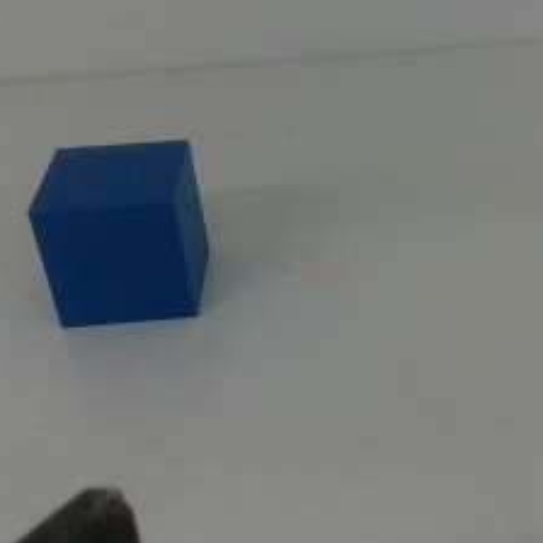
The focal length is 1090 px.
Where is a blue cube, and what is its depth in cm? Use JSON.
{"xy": [119, 229], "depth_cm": 39.0}
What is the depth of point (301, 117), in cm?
56.5
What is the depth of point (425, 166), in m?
0.51
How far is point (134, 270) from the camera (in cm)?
40.0
